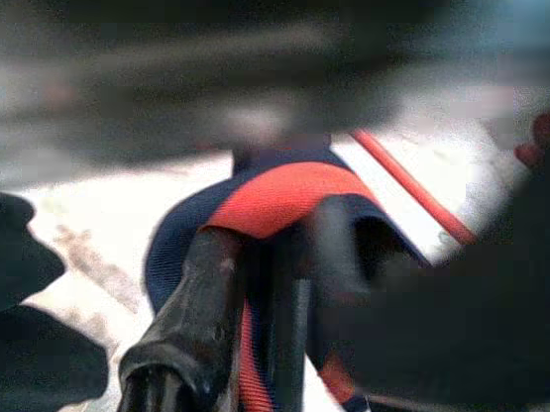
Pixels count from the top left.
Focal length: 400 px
Operator: Looking at this photo, what's the depth of the spot at column 364, row 375? No need to be exact. Answer in a sentence.
Robot: The spot at column 364, row 375 sits 8 cm from the camera.
Operator: Looking at this photo, what's the depth of the spot at column 298, row 28? No need to be exact. Answer in a sentence.
Robot: The spot at column 298, row 28 sits 8 cm from the camera.
Operator: Looking at this photo, what's the depth of the spot at column 104, row 54? No need to be exact. Answer in a sentence.
Robot: The spot at column 104, row 54 sits 7 cm from the camera.
Operator: Looking at this photo, what's the depth of the spot at column 99, row 93? No need to be exact. Answer in a sentence.
Robot: The spot at column 99, row 93 sits 8 cm from the camera.
Operator: Looking at this photo, what's the depth of the spot at column 123, row 365? No need to be exact. Answer in a sentence.
Robot: The spot at column 123, row 365 sits 6 cm from the camera.
